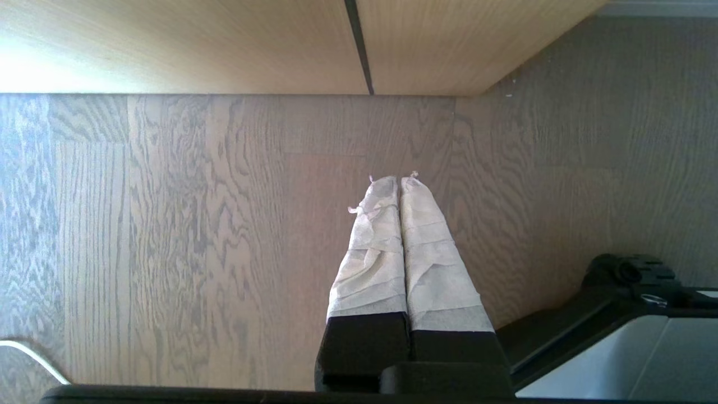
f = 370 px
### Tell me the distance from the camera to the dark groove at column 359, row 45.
roughly 30.3 centimetres

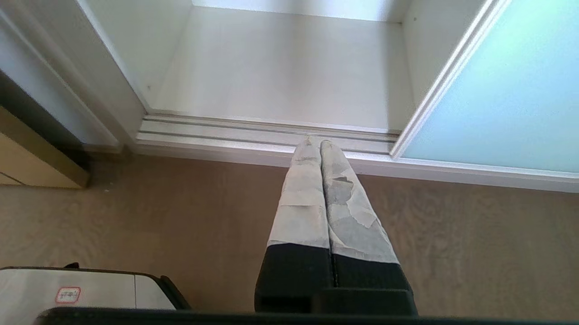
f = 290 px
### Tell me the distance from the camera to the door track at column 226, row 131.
roughly 81.4 centimetres

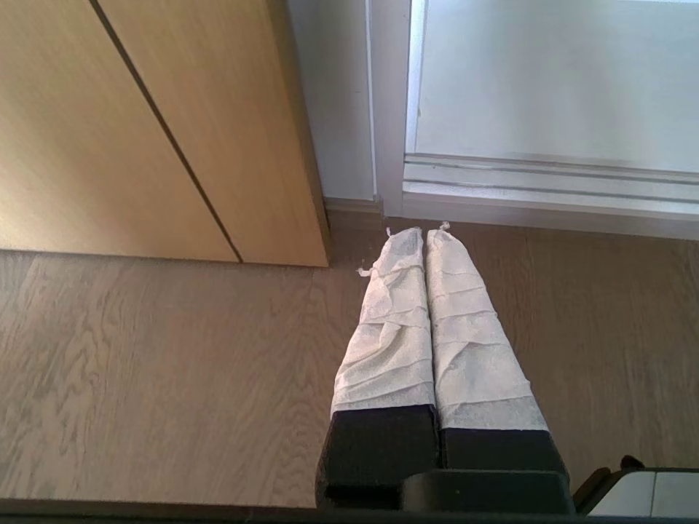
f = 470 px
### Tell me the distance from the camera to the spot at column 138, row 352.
roughly 81.0 centimetres

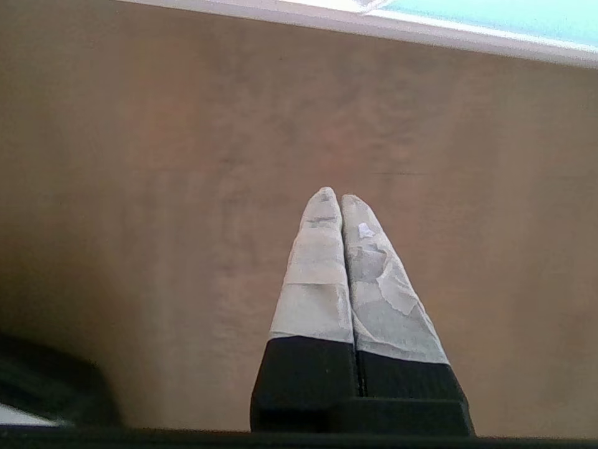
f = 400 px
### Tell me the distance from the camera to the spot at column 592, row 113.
roughly 88.2 centimetres

